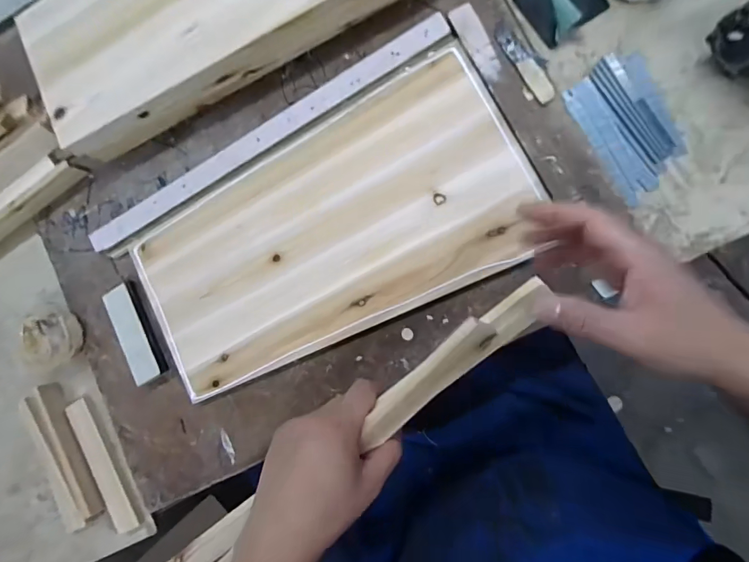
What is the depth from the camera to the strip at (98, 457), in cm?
45.6
